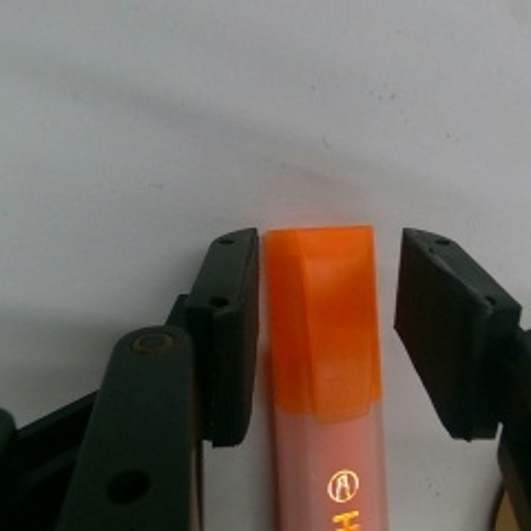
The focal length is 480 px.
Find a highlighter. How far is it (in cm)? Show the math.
Pixel: (317, 259)
Opposite edges: (270, 382), (379, 377)
Apparent span = √((379 − 270)² + (382 − 377)²) = 109 px
Real span ≈ 2.4 cm
Distance = focal length × real span / apparent span = 480 × 2.4 / 109 = 10.6 cm
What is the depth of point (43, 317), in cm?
9.5
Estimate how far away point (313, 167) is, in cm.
11.4
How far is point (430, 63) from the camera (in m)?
0.123
